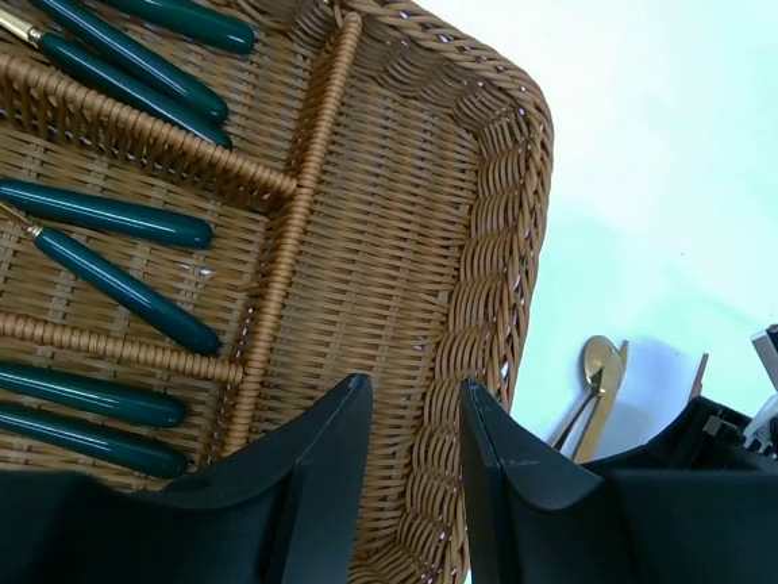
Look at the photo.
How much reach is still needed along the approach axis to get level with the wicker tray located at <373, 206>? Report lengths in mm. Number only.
162
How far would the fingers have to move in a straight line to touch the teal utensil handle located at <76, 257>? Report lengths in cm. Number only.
16.4
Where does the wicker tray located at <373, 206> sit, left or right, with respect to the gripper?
left
